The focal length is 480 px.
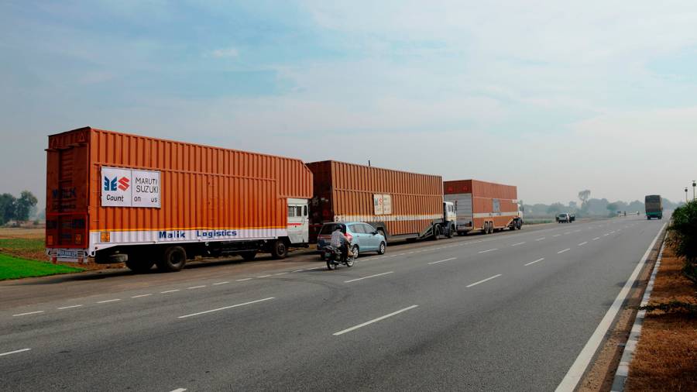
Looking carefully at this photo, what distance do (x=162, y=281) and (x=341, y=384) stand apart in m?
11.4

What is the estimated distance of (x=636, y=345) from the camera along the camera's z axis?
6246 millimetres

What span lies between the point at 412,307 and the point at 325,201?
55.8ft

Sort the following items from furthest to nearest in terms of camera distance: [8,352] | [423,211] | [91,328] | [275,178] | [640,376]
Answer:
[423,211] → [275,178] → [91,328] → [8,352] → [640,376]

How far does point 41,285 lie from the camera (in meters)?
14.7

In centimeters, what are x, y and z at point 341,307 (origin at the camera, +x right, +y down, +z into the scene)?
(-15, 221, 945)

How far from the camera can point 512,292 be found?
1099 cm

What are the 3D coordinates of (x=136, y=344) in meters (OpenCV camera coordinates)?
(-3.04, 2.13, 6.87)

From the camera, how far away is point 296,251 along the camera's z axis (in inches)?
1133

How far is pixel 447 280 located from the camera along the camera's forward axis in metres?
13.2

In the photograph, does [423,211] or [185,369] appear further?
[423,211]

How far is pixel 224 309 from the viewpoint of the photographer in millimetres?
9531

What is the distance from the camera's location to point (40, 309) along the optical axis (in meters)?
10.2

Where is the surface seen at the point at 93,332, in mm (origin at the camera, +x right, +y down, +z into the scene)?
(-4109, 2201, 7715)

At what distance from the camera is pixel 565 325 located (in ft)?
25.4

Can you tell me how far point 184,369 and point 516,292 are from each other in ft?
25.8

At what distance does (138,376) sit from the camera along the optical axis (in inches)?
213

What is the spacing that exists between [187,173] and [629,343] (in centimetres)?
1584

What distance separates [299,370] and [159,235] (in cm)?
1328

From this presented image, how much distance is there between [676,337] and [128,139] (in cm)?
1609

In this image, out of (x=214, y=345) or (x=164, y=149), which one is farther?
(x=164, y=149)

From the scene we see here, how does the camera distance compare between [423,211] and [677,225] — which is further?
[423,211]

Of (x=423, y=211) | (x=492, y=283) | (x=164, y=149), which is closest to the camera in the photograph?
(x=492, y=283)
